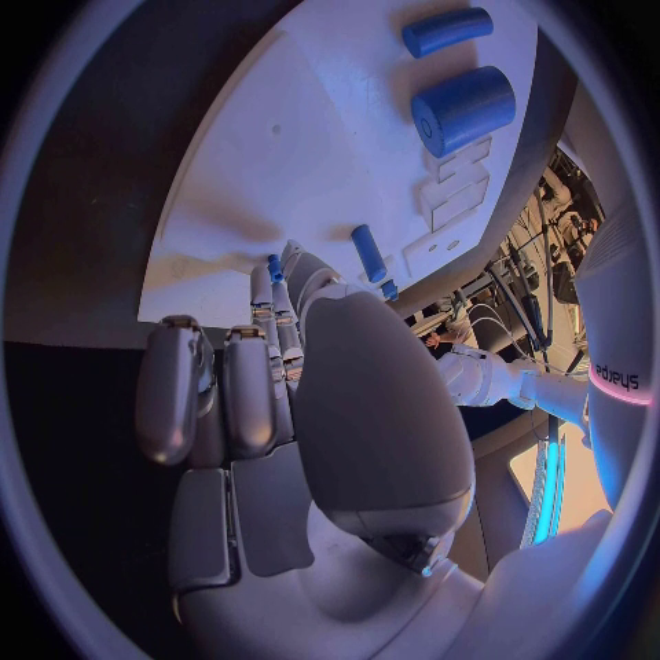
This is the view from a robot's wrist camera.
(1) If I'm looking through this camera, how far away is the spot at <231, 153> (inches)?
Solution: 2.8
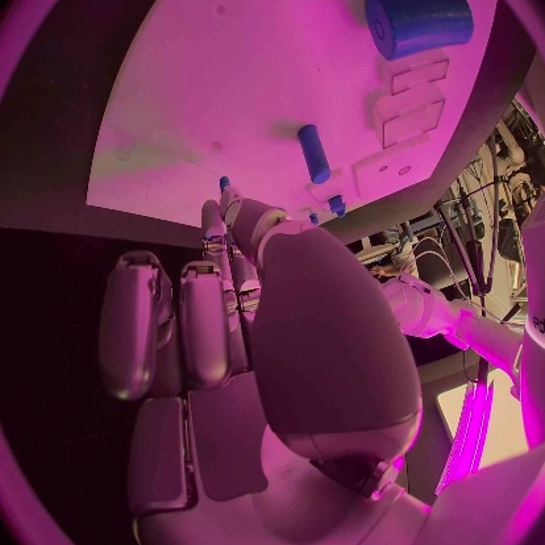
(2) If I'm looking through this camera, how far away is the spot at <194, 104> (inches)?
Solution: 3.5
